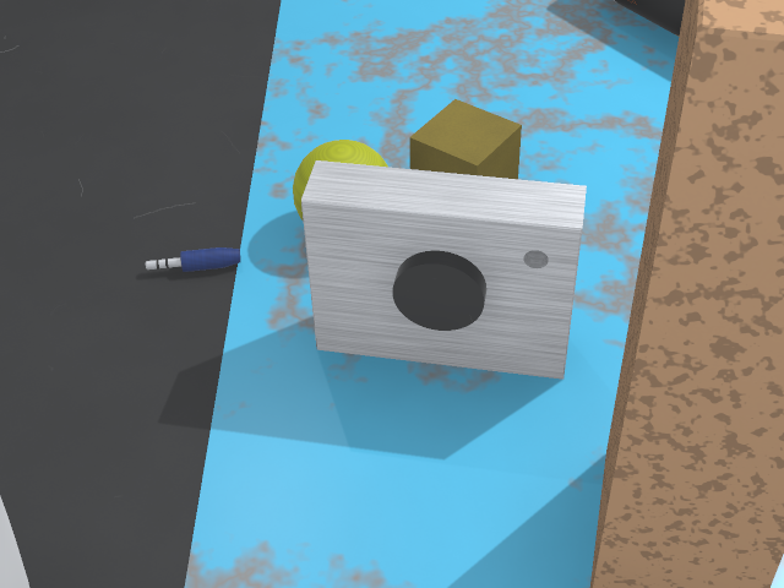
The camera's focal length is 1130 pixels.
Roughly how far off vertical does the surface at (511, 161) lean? 0 deg
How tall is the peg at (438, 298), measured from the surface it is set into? 6 mm
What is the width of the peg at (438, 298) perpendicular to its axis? 30 mm
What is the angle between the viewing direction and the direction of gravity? 46 deg
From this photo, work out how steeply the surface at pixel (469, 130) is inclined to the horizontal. 0 deg
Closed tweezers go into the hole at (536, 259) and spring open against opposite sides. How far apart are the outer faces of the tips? 8 mm
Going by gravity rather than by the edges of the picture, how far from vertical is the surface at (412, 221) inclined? 0 deg
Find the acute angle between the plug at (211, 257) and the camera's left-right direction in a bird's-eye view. 7 deg
